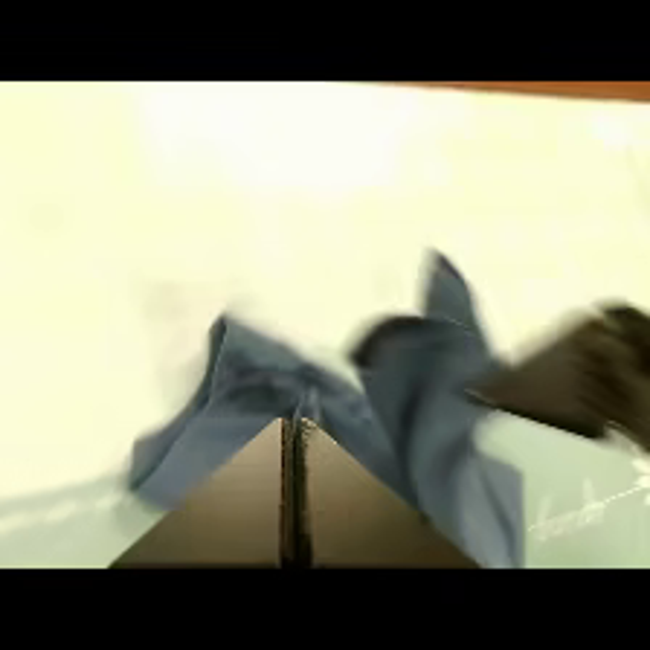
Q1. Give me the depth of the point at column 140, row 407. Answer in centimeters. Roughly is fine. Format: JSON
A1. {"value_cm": 53}

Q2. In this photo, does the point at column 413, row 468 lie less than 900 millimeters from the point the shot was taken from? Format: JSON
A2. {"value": true}

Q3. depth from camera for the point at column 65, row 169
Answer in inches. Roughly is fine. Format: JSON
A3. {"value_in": 22}

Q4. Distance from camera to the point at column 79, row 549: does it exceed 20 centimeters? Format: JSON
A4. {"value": true}

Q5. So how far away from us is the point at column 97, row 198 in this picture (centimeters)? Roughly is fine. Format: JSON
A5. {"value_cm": 57}

